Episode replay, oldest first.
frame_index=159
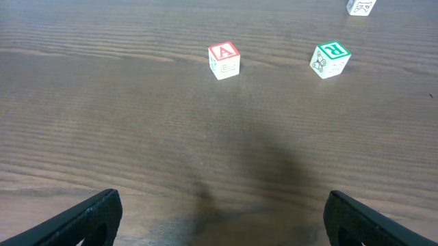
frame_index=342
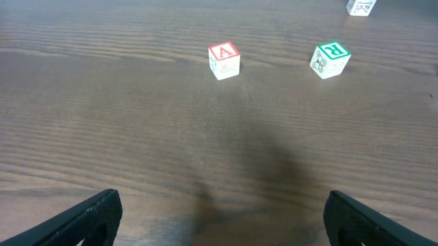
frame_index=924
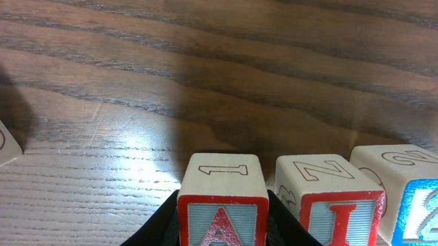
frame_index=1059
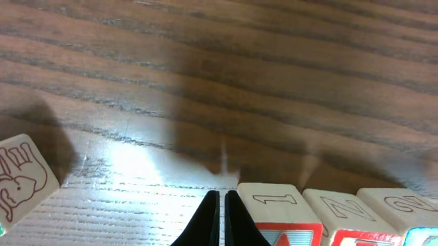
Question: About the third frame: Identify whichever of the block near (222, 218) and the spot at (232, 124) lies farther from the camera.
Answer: The spot at (232, 124)

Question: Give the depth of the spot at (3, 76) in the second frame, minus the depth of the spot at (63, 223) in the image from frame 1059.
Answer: 17.8cm

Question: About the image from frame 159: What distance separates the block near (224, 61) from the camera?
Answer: 25.6cm

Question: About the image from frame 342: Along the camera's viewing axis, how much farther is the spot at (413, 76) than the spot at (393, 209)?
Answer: 9.0cm

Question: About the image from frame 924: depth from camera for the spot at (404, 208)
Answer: 7.5cm

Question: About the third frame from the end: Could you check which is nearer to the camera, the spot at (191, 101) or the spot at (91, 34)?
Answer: The spot at (191, 101)

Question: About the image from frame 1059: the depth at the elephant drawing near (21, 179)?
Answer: 8.6cm

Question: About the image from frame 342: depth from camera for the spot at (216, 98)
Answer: 25.9cm

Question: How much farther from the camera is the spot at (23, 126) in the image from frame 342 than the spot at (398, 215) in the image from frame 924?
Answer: 16.5cm

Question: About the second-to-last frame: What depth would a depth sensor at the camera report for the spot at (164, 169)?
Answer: 10.2cm

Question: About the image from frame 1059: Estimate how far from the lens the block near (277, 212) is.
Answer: 8.5cm

